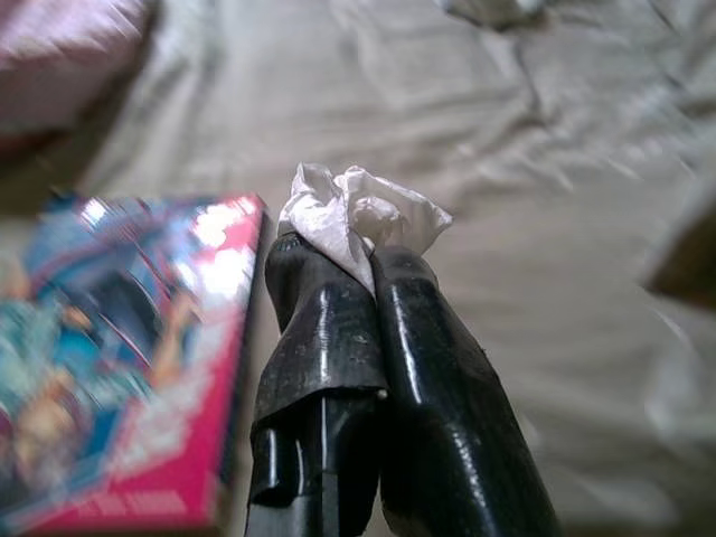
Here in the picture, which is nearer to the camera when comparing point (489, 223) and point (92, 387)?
point (92, 387)

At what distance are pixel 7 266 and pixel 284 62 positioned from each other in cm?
31.5

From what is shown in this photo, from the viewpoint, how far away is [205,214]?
1.023 feet

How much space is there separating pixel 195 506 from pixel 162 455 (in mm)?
29

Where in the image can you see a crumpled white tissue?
(356, 216)

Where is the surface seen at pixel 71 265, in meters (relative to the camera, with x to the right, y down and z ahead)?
(-0.182, 0.003, 0.285)

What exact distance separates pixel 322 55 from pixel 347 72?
0.150 feet

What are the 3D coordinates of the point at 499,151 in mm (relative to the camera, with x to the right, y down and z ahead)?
(115, -89, 362)

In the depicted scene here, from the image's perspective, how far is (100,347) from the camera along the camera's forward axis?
0.807 ft

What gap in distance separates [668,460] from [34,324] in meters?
0.340

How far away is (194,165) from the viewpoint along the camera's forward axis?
36.7 centimetres

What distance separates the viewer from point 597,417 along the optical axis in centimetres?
22.2

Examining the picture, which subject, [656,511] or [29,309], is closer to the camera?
[656,511]

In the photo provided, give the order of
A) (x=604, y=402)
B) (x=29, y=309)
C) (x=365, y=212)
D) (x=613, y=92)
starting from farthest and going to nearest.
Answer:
(x=613, y=92) > (x=29, y=309) > (x=604, y=402) > (x=365, y=212)

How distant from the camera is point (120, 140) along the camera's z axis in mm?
385

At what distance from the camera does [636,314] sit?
0.836 feet

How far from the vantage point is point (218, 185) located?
1.146 feet

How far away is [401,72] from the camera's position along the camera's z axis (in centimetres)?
44.9
